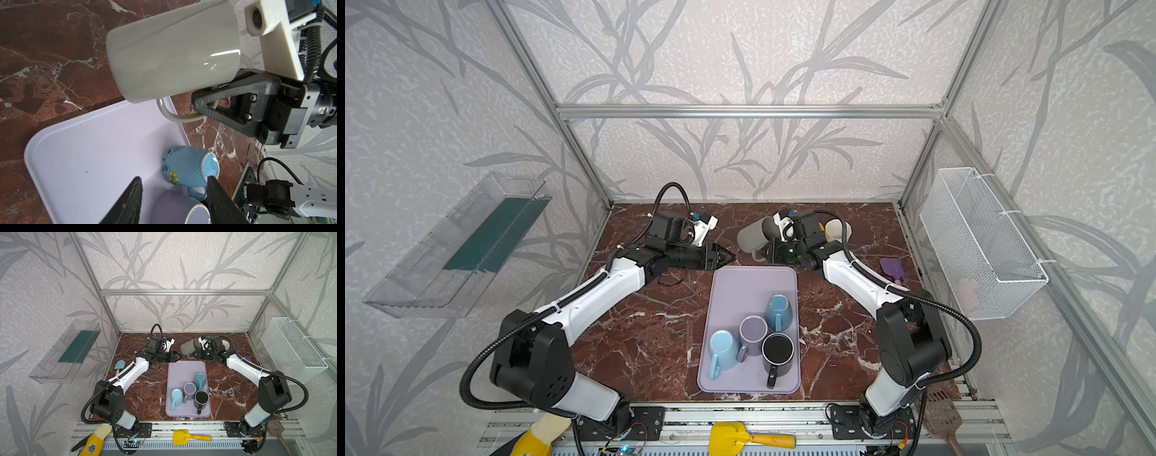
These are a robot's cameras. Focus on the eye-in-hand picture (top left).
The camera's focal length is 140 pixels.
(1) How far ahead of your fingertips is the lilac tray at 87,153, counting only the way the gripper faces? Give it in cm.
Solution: about 10.6 cm
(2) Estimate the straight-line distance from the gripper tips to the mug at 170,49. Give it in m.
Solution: about 0.096 m
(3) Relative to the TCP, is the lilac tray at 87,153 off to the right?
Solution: no
